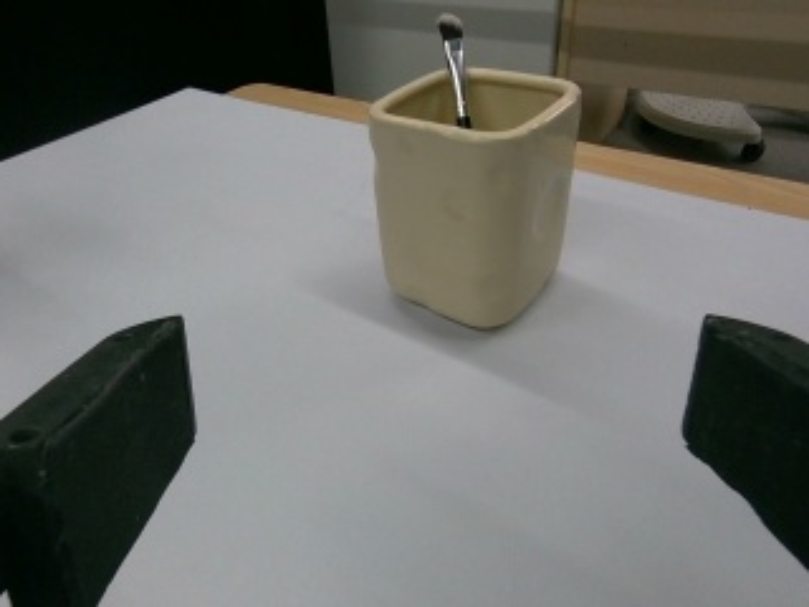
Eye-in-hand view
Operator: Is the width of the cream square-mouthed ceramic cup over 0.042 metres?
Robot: yes
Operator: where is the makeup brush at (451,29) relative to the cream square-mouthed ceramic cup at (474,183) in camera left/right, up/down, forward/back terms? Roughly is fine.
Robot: left: 0.00 metres, up: 0.09 metres and forward: 0.05 metres
